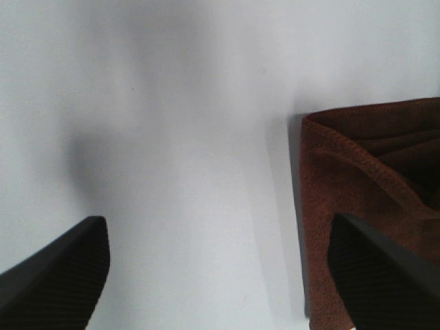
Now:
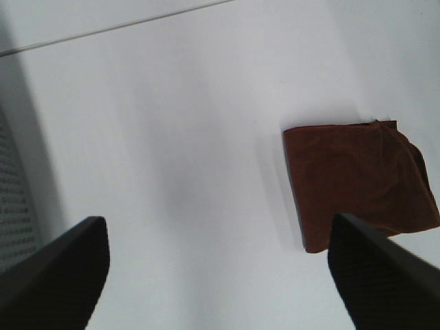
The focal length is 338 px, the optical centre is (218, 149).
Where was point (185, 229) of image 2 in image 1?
hidden
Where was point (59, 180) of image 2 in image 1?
out of view
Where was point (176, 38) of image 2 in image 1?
out of view
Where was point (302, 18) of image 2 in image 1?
out of view
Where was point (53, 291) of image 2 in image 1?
on the gripper
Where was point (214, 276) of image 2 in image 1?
out of view
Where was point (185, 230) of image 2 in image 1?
hidden
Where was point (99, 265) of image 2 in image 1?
on the gripper
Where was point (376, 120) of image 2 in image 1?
out of view
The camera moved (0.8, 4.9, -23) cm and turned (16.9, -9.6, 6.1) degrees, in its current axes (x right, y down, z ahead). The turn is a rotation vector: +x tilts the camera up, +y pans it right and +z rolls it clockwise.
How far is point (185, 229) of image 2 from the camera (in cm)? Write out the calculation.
Same point in image 1: hidden, so can't triangulate
Estimated depth: about 41.5 cm
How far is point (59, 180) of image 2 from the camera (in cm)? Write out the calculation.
Same point in image 1: out of view, so can't triangulate
Estimated depth: about 41.1 cm
